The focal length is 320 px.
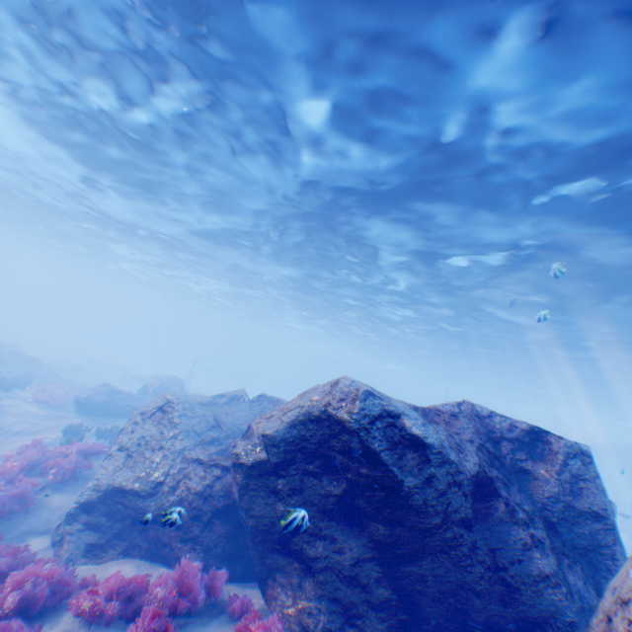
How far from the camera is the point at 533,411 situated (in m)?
60.8

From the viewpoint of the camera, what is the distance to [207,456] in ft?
25.4

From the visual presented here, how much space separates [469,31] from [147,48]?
8.60m

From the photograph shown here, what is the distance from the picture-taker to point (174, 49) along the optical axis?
8.86 metres

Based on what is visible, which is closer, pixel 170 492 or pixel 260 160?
pixel 170 492

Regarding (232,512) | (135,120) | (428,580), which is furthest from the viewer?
(135,120)

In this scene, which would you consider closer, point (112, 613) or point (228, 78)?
point (112, 613)

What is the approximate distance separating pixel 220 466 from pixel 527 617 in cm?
606

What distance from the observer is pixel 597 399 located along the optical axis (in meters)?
35.1

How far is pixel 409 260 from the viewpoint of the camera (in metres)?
16.7

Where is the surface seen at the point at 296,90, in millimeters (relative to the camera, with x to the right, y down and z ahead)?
(-546, -6393, 8953)

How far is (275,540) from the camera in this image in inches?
224

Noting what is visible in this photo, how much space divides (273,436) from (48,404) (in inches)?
786

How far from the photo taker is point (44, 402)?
18094 mm

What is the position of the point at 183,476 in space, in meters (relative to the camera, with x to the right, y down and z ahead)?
(-3.06, 3.70, 7.29)

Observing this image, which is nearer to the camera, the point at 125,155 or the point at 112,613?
the point at 112,613

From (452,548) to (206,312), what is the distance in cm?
6300

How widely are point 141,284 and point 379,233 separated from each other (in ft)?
163

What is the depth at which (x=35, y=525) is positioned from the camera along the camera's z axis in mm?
7969

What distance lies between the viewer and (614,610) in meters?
3.48

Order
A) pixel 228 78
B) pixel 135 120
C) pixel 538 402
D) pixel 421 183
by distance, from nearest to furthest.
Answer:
1. pixel 228 78
2. pixel 421 183
3. pixel 135 120
4. pixel 538 402

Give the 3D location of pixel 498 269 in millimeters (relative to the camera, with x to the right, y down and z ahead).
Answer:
(8635, -2223, 14977)

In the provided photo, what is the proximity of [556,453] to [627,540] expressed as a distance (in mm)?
31192
